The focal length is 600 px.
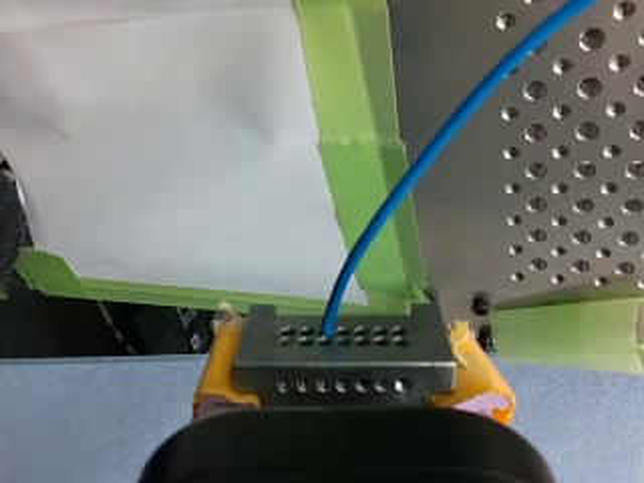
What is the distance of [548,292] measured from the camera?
32.1 centimetres

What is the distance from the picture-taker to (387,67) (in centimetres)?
25.7

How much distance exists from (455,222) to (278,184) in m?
0.096

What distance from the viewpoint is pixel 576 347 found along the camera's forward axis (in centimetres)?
32.2

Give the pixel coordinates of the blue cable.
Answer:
(407,176)

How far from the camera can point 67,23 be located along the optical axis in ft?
1.025

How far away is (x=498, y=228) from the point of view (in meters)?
0.301

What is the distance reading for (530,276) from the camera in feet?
1.038

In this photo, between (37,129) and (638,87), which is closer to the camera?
(638,87)

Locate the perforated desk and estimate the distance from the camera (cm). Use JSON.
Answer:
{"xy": [608, 151], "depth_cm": 25.6}

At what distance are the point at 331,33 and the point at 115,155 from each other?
0.175 metres

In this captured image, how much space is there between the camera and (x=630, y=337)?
0.301 metres

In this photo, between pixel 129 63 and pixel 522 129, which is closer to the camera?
pixel 522 129

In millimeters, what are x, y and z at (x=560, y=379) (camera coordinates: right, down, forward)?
(149, 86, 376)

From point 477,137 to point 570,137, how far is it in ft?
0.124

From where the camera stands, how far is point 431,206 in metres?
0.304

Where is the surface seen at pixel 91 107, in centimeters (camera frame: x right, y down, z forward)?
(-13.0, -7.6, 34.9)

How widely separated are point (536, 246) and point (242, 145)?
0.158 meters

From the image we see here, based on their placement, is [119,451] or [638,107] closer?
[638,107]
